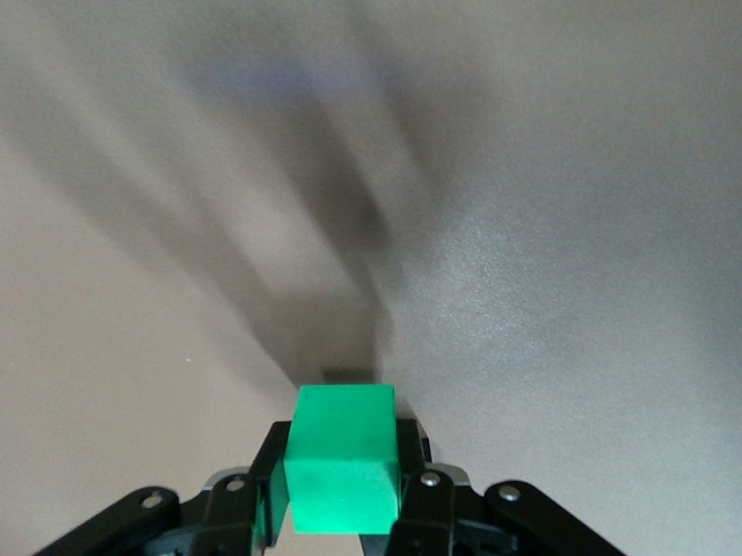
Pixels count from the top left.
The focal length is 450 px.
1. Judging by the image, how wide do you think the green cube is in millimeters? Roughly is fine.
about 35 mm
